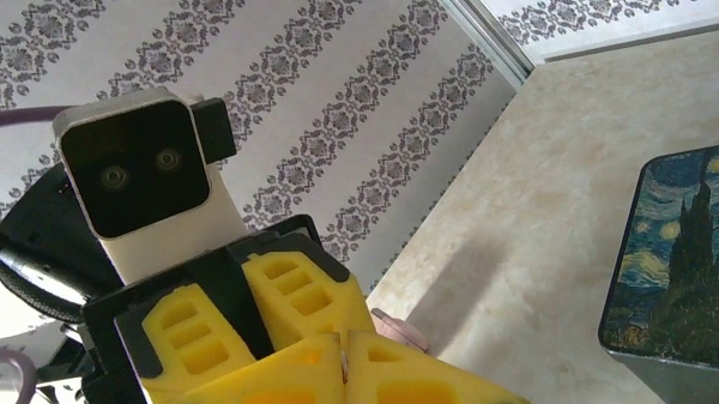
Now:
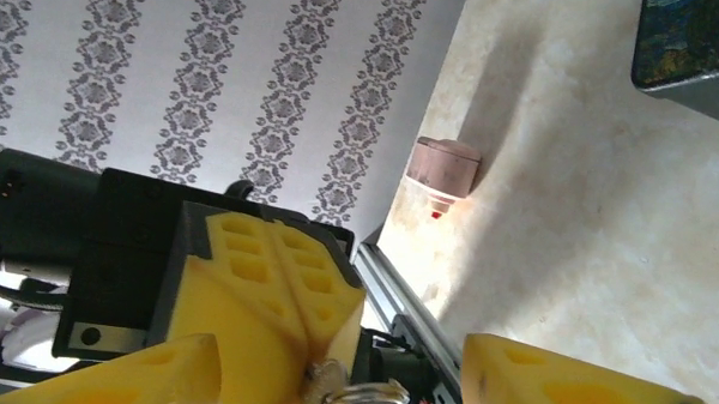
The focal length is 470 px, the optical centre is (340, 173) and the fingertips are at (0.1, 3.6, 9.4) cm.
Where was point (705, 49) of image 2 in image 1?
[663, 336]
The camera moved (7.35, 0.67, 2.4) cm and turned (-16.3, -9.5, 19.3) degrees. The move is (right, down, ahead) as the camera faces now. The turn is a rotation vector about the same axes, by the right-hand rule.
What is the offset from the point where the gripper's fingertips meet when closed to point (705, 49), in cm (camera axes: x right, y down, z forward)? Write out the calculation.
Match in image 1: (663, 336)
Lens distortion: small
Without the rotation = (663, 336) rotated by (16.3, 9.5, -19.3) degrees = (801, 70)
Shift in x = 801 - 705 = 96 px
Pixels from centre = 801 - 340 = 461 px
Depth = (focal length × move right - pixels from centre × move ahead) / shift = (470 × 7.35 - 461 × 2.4) / 96 = (3454.5 - 1106.4) / 96 = 2348.1 / 96 = 24.5 cm
Right of the camera ≈ 19.3 cm
Down from the camera ≈ -6.5 cm
Offset = (right, down, depth) - fingertips = (19.3, -6.5, 24.5) - (0.1, 3.6, 9.4) = (19.2, -10.1, 15.1) cm
Between the fingers? no
